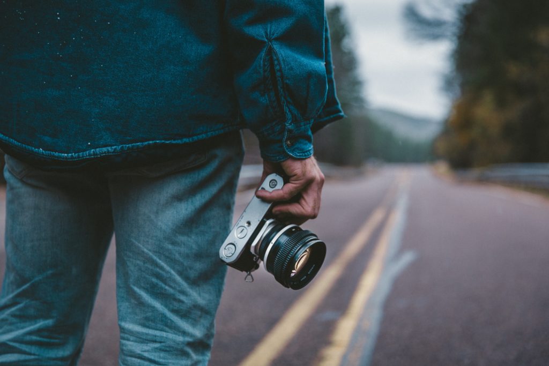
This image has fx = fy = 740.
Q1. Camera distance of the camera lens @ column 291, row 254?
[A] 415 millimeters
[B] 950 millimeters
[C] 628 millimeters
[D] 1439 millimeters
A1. [B]

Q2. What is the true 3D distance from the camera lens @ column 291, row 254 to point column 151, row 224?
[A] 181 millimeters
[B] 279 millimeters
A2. [A]

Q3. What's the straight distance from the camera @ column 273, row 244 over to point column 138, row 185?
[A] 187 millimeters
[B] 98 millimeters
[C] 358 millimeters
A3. [A]

